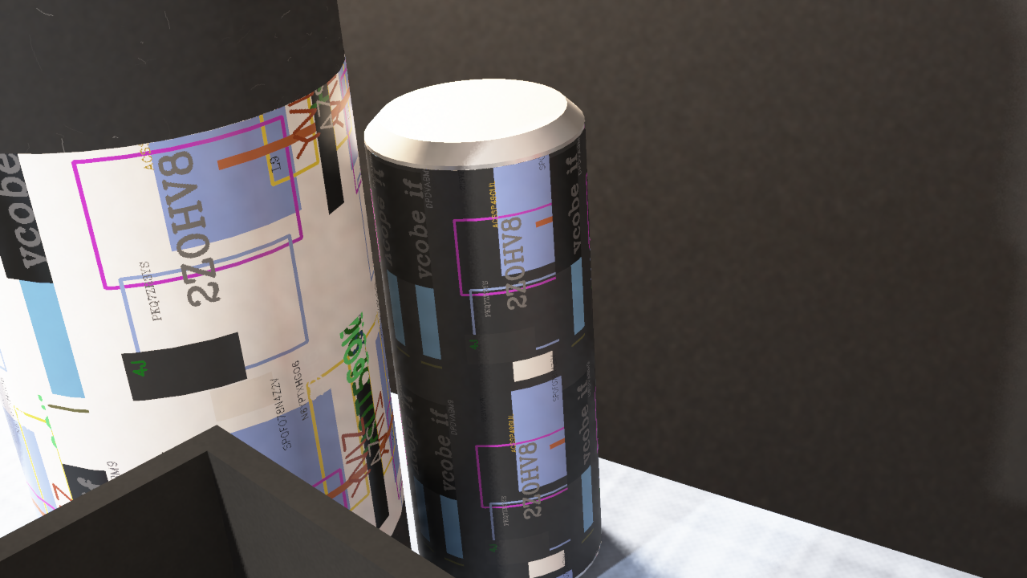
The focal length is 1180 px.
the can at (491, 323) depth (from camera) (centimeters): 27.9
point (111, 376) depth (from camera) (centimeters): 23.3
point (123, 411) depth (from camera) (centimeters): 23.7
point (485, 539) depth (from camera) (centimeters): 31.0
